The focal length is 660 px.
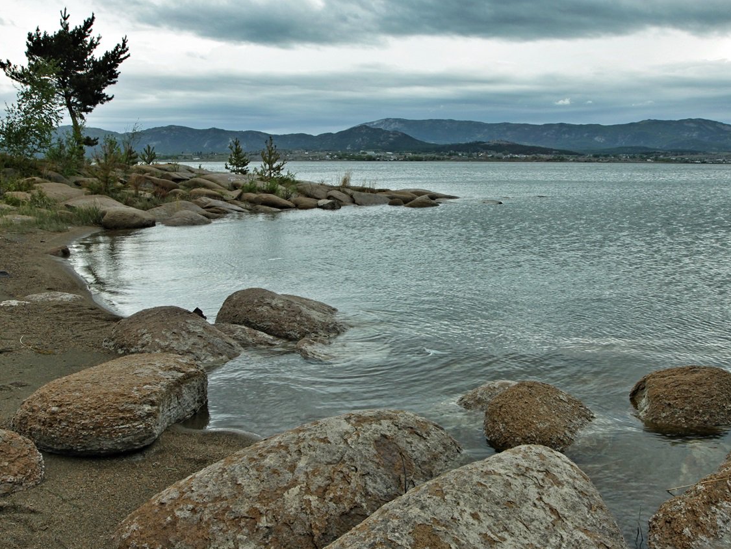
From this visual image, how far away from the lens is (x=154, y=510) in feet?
15.8

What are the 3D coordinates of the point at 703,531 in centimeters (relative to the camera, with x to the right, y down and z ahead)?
(258, 196, 491)

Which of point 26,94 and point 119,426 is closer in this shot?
point 119,426

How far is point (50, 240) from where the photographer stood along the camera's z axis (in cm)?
2148

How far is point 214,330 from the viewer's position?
32.7 feet

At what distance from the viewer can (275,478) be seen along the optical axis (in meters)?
5.02

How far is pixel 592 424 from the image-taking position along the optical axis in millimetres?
7200

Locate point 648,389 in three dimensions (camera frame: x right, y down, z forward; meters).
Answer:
(3.32, 1.34, 7.61)

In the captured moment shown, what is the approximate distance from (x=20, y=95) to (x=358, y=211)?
20.3m

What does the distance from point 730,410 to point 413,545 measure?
5192 mm

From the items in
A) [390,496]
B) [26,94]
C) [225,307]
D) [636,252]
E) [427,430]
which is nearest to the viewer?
[390,496]

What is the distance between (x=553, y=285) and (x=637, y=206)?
95.5 feet

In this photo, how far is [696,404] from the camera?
717 centimetres

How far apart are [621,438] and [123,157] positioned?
3930 centimetres

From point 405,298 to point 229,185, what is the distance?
32091mm

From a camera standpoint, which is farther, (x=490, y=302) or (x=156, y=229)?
(x=156, y=229)

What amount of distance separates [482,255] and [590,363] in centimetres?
1161

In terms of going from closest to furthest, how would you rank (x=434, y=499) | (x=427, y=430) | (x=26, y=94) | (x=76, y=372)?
(x=434, y=499)
(x=427, y=430)
(x=76, y=372)
(x=26, y=94)

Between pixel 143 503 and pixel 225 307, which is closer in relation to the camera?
pixel 143 503

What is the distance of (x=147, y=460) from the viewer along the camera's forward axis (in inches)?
241

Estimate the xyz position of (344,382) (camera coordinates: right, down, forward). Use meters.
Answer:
(-0.27, 1.44, 8.88)

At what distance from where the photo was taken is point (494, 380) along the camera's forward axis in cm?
881

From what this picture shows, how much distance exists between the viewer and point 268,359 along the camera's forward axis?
384 inches
